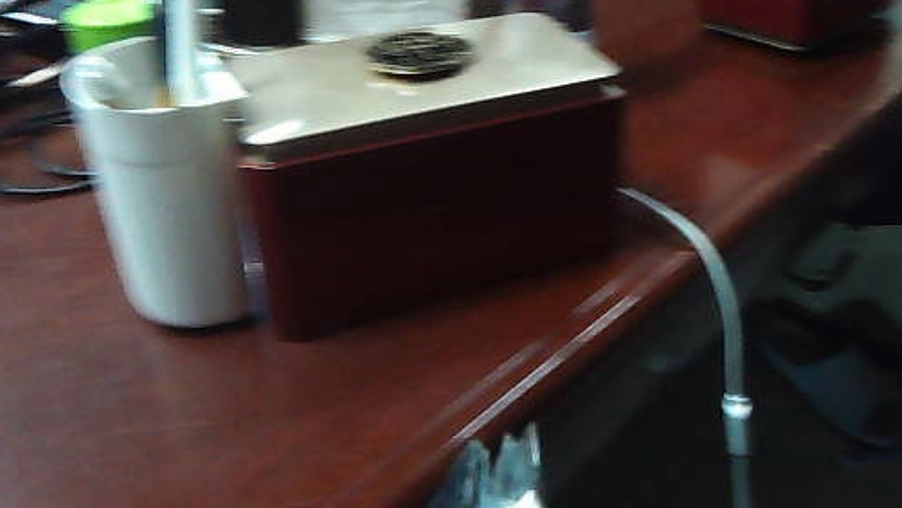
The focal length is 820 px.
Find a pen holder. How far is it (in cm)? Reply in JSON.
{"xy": [161, 190], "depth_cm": 30.3}
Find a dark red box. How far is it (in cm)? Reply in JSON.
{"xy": [432, 190], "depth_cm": 32.4}
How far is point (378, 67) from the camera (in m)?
0.335
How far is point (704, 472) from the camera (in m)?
1.151
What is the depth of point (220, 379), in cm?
31.0
